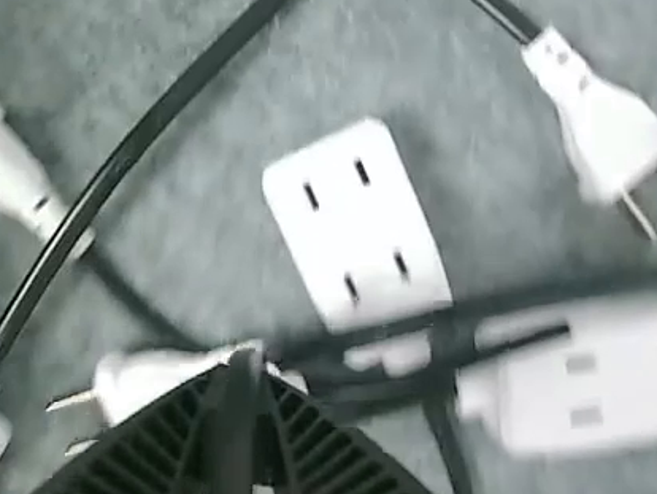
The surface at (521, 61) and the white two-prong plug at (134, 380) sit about 4.7in from each other.
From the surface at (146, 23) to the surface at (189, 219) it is 1.9in.
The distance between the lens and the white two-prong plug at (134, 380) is 6.5in.
